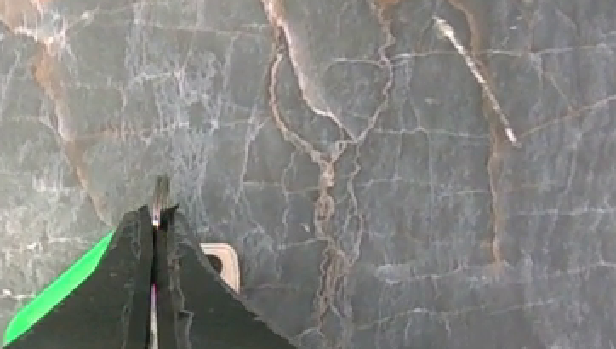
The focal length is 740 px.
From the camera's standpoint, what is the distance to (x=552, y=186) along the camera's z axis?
0.180 meters

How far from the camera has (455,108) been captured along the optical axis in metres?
0.175

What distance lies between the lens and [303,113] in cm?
16.9

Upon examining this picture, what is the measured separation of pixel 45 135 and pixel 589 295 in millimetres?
129

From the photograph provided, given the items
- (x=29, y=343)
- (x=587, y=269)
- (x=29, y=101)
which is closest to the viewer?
(x=29, y=343)

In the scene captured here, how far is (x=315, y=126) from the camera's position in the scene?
170 mm

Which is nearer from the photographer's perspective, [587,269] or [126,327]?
[126,327]

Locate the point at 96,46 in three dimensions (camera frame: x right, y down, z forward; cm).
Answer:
(-4.8, -2.9, 16.0)

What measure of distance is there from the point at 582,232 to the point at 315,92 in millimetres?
68

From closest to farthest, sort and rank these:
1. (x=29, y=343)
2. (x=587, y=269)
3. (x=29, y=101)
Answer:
(x=29, y=343) < (x=29, y=101) < (x=587, y=269)

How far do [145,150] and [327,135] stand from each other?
41mm

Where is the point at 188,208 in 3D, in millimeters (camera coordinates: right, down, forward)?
(-27, 8, 166)

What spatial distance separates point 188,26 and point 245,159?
0.033 m

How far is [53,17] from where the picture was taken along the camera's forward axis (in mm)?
158

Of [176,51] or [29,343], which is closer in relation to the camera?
[29,343]

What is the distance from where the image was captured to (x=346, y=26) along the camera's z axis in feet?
0.556

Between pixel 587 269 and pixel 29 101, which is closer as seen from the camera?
pixel 29 101

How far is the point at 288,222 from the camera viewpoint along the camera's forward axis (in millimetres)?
170

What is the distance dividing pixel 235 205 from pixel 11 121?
0.055 m

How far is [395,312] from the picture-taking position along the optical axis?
0.176 metres

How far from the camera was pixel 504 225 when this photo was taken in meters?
0.179

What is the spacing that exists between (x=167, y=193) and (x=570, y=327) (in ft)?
0.317

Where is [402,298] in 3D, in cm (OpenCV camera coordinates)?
(2.0, 2.8, 17.6)
